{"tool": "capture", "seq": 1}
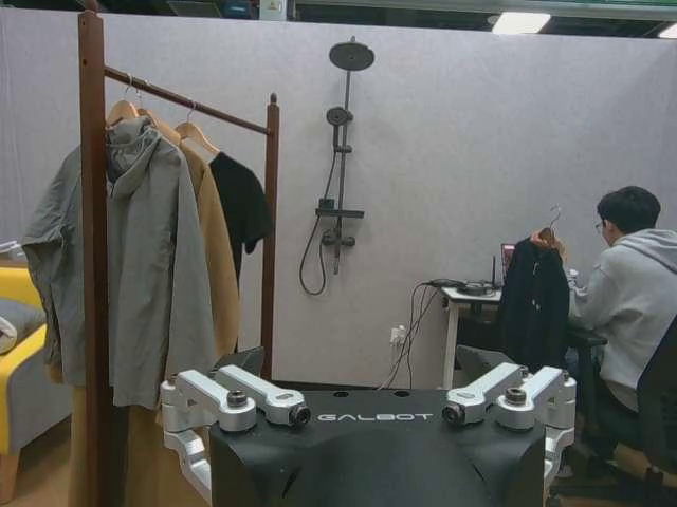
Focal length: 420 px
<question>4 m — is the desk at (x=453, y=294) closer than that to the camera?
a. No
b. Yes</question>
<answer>b</answer>
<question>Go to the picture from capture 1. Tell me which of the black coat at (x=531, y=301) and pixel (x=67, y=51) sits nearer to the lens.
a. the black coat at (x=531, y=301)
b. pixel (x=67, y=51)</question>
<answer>a</answer>
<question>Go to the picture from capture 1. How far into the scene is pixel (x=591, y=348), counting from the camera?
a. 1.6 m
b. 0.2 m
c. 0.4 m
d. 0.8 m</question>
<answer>a</answer>
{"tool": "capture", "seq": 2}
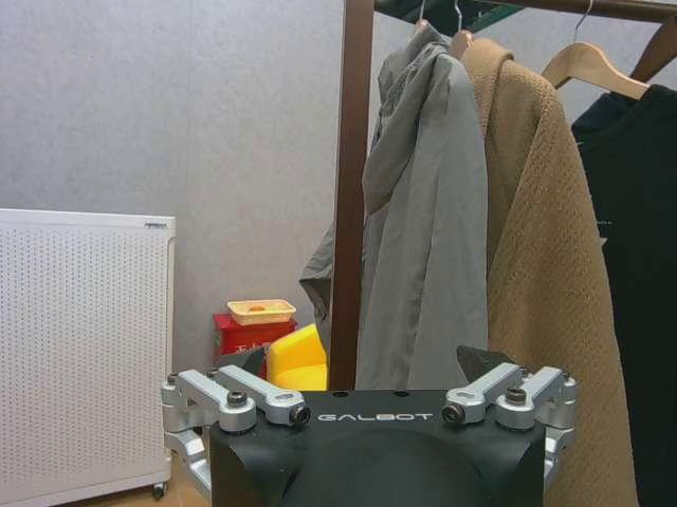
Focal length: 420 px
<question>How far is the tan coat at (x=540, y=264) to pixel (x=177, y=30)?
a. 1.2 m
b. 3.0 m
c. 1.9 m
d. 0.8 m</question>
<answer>c</answer>
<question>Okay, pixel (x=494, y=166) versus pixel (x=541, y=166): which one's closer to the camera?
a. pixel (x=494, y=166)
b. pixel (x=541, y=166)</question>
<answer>b</answer>
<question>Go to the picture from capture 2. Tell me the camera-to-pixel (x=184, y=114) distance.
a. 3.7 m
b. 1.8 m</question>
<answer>b</answer>
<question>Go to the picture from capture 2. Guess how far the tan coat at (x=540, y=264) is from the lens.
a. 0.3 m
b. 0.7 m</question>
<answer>a</answer>
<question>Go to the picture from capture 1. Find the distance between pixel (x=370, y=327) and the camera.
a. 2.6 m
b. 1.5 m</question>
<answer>a</answer>
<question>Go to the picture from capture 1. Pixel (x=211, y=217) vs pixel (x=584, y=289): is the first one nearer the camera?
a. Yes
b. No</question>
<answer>a</answer>
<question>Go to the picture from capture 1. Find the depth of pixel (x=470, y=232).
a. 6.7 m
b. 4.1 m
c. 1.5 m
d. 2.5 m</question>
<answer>d</answer>
